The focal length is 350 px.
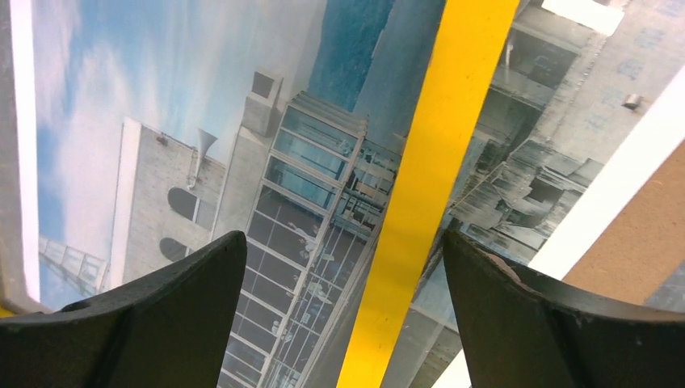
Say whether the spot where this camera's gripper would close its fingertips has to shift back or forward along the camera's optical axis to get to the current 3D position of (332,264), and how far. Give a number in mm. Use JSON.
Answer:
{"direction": "forward", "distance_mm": 29}

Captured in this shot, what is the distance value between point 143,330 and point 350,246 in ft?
0.351

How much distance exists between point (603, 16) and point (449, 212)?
0.275 ft

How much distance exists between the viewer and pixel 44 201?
230 mm

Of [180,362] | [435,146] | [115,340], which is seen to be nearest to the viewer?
[115,340]

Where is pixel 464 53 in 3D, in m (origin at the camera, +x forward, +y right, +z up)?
(0.102, 0.034, 0.042)

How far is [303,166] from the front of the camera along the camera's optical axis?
164 millimetres

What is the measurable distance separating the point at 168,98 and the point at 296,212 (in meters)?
0.086

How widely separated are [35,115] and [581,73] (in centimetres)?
27.9

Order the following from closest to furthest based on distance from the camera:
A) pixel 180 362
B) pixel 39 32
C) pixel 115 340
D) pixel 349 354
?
1. pixel 115 340
2. pixel 180 362
3. pixel 349 354
4. pixel 39 32

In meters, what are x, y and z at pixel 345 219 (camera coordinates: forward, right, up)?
(0.167, -0.001, -0.012)

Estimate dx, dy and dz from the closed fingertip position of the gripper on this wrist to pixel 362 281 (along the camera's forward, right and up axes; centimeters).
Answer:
(2.7, 0.9, -2.5)

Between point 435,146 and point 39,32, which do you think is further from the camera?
point 39,32

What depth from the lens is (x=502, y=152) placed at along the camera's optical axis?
0.133m

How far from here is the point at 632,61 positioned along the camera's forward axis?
11.2 cm

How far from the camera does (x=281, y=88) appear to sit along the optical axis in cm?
15.4

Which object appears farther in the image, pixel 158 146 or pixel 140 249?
pixel 140 249

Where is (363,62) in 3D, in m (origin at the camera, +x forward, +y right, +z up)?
(0.141, 0.006, 0.053)

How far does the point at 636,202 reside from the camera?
0.126m

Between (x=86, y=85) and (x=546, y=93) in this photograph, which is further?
(x=86, y=85)

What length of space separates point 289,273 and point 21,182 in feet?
0.646

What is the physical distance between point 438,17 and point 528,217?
0.275ft

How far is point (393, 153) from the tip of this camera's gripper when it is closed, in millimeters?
42

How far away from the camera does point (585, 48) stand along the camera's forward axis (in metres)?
0.114

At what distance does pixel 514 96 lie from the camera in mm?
125

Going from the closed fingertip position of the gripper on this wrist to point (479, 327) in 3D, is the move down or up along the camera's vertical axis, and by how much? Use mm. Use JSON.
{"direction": "down", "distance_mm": 23}

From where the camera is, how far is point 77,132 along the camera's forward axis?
7.86 inches
